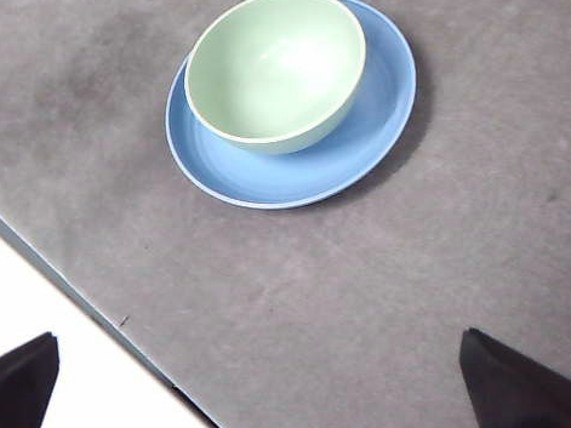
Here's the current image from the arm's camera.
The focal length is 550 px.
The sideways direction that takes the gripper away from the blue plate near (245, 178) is right.
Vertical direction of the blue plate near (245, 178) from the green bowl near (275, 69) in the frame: down
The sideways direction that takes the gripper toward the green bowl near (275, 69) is right.
